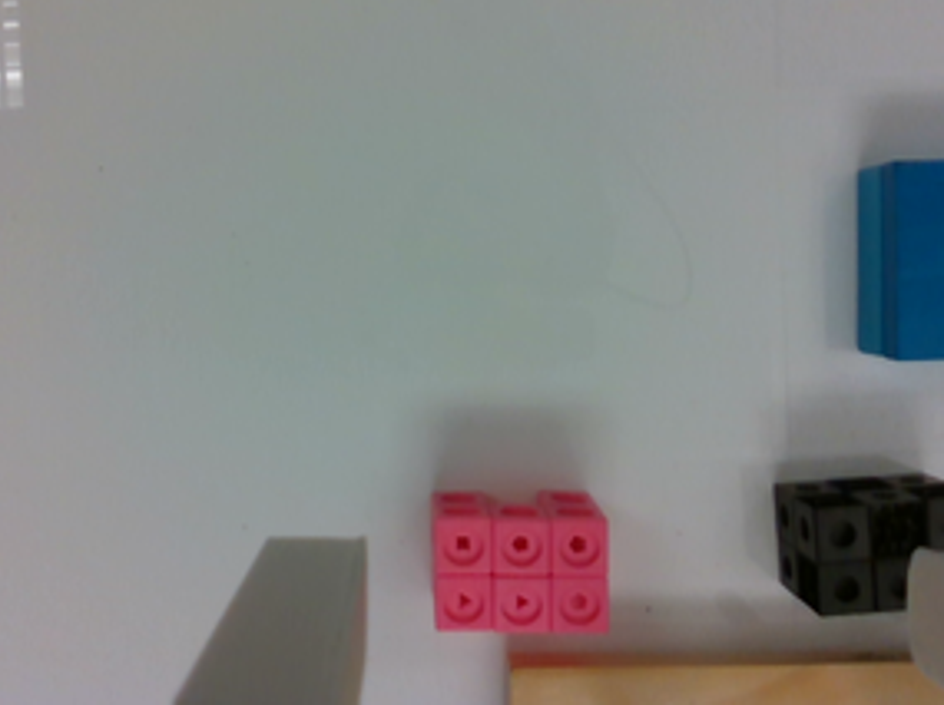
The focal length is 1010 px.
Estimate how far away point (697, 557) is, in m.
0.38
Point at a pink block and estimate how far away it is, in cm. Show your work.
Location: (458, 514)
Opposite edges: (435, 532), (491, 532)
Size in the image = 491 - 435 = 56 px
Physical size ≈ 1.9 cm
Distance from the camera = focal length · physical size / size in the image = 1010 · 1.9 / 56 = 34.3 cm
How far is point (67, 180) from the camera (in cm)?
37.2
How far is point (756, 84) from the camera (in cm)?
37.5
